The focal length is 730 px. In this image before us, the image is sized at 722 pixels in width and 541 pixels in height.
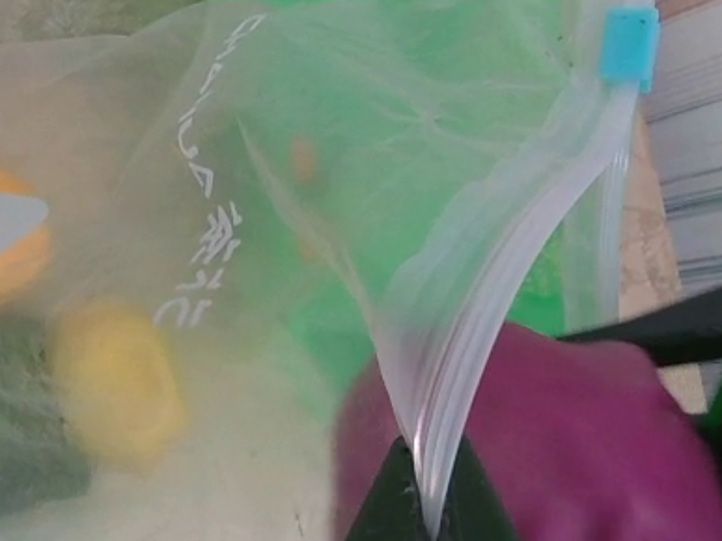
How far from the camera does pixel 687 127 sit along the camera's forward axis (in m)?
0.78

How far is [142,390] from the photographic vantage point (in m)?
0.35

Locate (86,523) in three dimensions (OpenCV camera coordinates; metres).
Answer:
(-0.121, 0.112, 0.340)

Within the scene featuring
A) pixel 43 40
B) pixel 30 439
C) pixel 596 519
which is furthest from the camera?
pixel 43 40

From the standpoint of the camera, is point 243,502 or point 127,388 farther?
point 243,502

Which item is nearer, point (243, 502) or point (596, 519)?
point (596, 519)

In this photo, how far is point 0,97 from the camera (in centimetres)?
34.8

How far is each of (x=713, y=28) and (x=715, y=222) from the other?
212 mm

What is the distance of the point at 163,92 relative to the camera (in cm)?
38.5

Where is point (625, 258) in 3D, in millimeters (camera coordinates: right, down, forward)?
(257, -12, 687)

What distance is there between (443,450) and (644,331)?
0.257 ft

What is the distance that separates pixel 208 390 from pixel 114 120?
14.3 centimetres

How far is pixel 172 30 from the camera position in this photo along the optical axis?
402 mm

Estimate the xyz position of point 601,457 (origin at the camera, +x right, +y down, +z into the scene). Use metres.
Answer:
(0.037, 0.028, 0.110)

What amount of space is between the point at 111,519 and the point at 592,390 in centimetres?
29.0

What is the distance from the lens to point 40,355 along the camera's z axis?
330 mm

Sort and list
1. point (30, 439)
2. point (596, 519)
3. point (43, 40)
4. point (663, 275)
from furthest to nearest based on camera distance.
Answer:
1. point (663, 275)
2. point (43, 40)
3. point (30, 439)
4. point (596, 519)

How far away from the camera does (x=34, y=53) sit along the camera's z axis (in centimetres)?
36.2

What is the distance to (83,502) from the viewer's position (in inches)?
13.40

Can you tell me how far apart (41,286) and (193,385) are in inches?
3.24

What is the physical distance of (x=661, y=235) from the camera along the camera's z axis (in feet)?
2.42

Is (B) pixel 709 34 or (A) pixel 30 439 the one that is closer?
(A) pixel 30 439

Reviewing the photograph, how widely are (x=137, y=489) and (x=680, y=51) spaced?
71.6 cm
